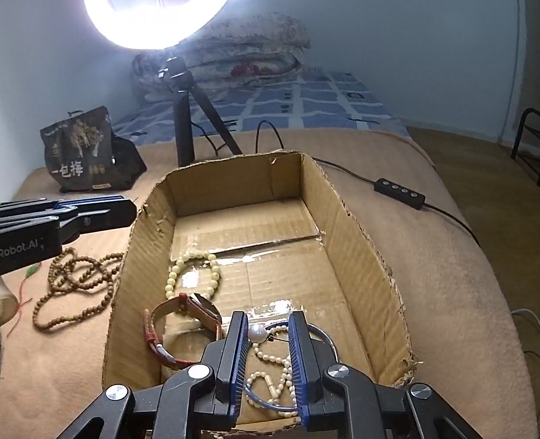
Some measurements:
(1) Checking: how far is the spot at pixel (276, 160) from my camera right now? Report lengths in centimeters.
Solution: ~30.2 cm
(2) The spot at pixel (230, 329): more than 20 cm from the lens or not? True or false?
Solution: False
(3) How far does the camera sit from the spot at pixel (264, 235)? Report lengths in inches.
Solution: ~10.9 in
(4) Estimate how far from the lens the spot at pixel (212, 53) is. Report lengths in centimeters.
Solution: ~93.7 cm
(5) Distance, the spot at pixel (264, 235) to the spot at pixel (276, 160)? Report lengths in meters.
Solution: ~0.087 m
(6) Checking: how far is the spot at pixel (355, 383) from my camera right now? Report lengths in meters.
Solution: ~0.067 m
